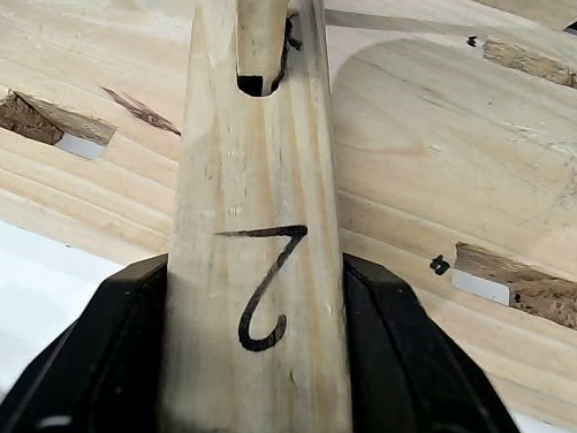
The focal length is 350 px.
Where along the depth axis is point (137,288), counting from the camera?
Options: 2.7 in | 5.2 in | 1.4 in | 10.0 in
2.7 in
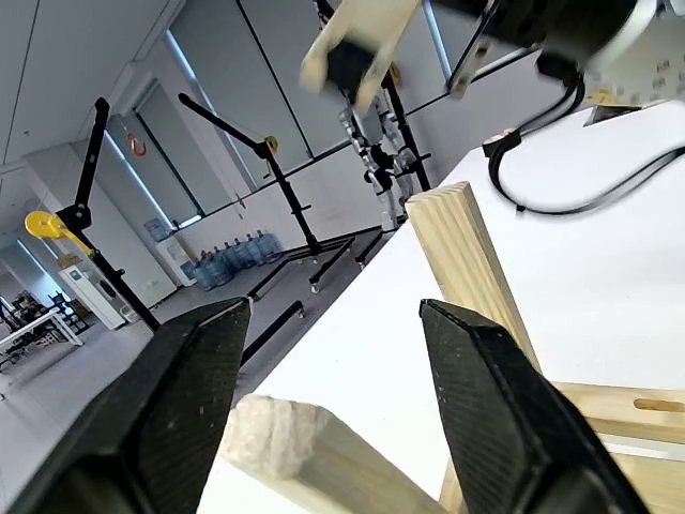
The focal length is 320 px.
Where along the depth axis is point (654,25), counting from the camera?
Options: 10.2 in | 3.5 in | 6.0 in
6.0 in
